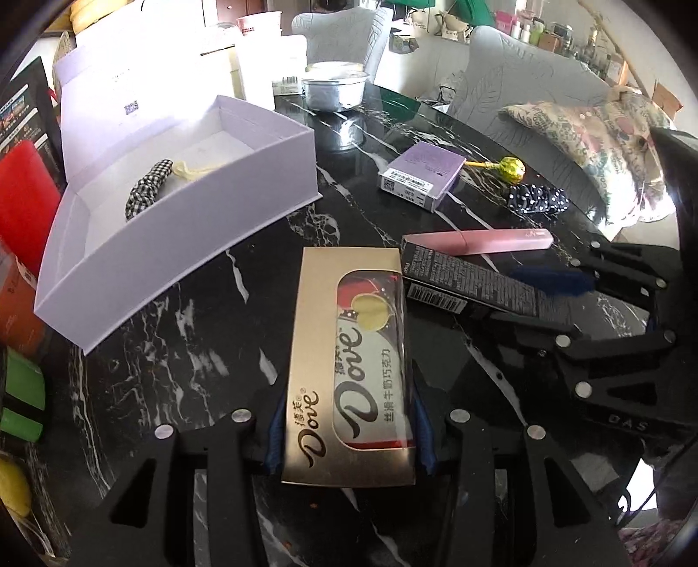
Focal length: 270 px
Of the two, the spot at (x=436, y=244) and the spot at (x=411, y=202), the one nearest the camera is the spot at (x=436, y=244).
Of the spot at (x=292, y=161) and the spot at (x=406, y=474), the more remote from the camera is the spot at (x=292, y=161).
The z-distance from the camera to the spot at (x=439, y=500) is 92 millimetres.
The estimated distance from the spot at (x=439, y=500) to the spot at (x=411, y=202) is 194 millimetres.
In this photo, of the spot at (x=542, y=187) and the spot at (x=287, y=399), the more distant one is the spot at (x=542, y=187).
